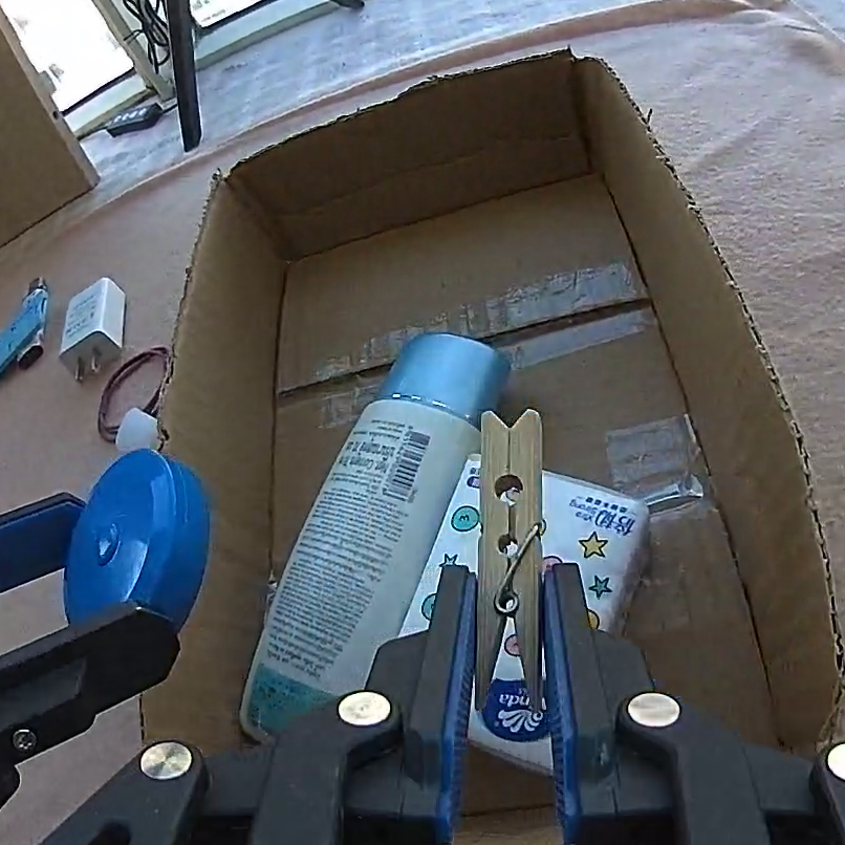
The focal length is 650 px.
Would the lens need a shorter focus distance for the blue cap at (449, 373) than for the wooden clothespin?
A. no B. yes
A
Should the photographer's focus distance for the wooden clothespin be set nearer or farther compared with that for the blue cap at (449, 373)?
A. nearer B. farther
A
